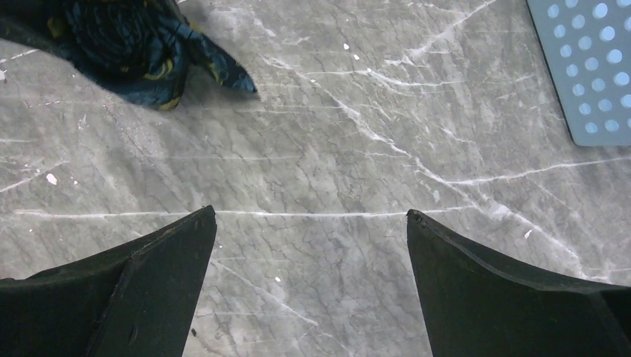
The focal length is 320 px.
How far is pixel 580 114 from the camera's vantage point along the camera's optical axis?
240 millimetres

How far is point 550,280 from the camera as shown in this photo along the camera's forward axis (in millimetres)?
70

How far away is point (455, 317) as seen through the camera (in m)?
0.094

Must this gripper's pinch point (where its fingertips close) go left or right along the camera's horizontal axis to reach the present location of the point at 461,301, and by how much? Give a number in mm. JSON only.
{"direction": "right", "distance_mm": 45}

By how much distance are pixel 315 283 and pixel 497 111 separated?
0.195 meters

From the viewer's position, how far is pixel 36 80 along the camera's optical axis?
218 mm

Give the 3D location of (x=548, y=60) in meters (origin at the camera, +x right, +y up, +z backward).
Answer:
(0.177, 0.091, -0.250)

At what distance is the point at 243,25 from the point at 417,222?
18.7cm

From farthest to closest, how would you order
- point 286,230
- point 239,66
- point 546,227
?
point 546,227 → point 286,230 → point 239,66

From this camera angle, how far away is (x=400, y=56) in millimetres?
244

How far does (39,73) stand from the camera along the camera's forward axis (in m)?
0.218

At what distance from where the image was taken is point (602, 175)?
265 mm

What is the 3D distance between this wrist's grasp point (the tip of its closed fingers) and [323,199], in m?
0.093

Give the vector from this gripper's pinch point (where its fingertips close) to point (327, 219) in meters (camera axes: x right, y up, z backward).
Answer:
(0.010, -0.013, -0.093)

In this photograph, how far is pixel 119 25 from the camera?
177 mm

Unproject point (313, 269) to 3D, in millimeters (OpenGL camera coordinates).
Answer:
(-6, -70, -243)

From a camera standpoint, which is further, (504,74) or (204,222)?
(504,74)

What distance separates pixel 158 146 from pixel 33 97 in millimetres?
88

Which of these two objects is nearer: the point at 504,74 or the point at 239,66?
the point at 239,66

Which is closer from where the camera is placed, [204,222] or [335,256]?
[204,222]

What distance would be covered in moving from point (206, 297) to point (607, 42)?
319mm

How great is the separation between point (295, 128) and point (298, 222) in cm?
6.9

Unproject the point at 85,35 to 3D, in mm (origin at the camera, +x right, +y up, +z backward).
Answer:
(-126, 76, -171)

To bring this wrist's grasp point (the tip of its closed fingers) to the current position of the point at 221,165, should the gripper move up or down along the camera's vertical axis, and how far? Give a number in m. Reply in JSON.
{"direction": "up", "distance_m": 0.027}

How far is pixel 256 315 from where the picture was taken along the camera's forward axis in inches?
9.44

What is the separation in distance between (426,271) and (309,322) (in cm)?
15.4

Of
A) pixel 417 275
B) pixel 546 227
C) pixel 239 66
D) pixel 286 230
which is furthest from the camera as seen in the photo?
pixel 546 227
